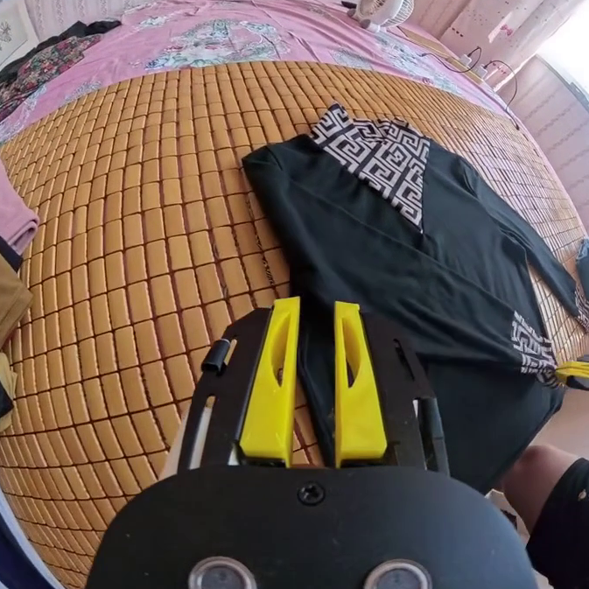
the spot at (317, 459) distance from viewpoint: 19cm
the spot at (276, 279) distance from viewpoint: 24cm
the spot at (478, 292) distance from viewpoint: 27cm
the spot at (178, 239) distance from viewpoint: 23cm
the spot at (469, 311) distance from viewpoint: 26cm
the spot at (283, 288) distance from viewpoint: 24cm
